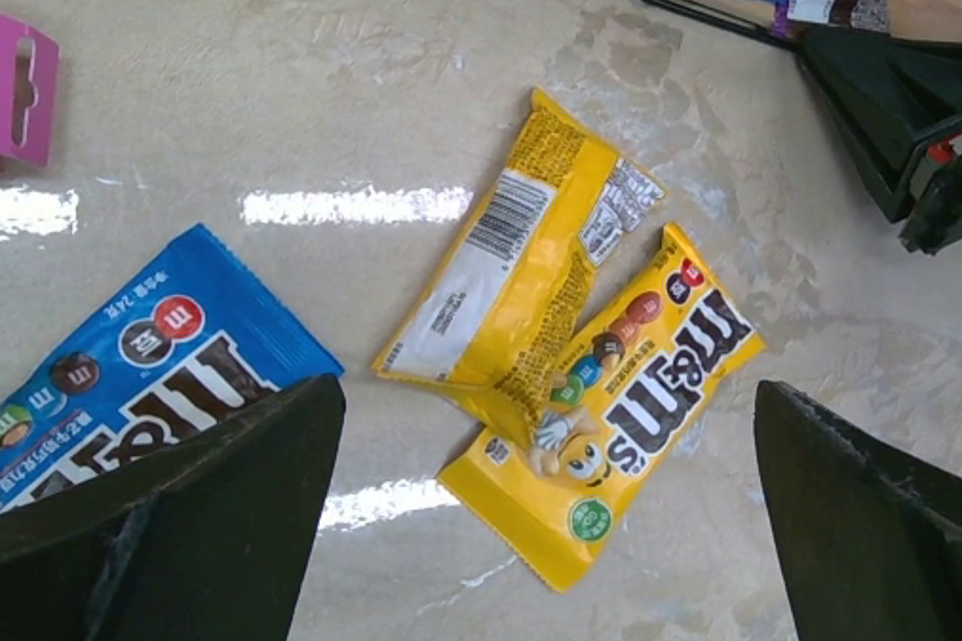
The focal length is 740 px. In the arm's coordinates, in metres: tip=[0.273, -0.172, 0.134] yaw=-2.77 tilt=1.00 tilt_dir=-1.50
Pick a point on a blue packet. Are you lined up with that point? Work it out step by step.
Blue packet: pixel (196, 341)
Where the gripper would land, going straight down: (418, 371)
Error right in the image ≈ -0.066 m
Error up in the image ≈ 0.010 m
Image right, in the arm's axes = (cos(yaw), sin(yaw)) = (cos(-2.77), sin(-2.77)) = (-0.932, -0.363)
Image up, in the arm's axes = (-sin(yaw), cos(yaw)) = (0.363, -0.932)
Move = error right · image right + error up · image up = -0.066 · (-0.932, -0.363) + 0.010 · (0.363, -0.932) = (0.065, 0.015) m
Goal = tip + move = (0.273, -0.172) + (0.065, 0.015) = (0.338, -0.157) m
Length of the move = √(0.065² + 0.015²) = 0.067 m
Lined up (within 0.02 m)? 0.067 ≥ 0.02, so no
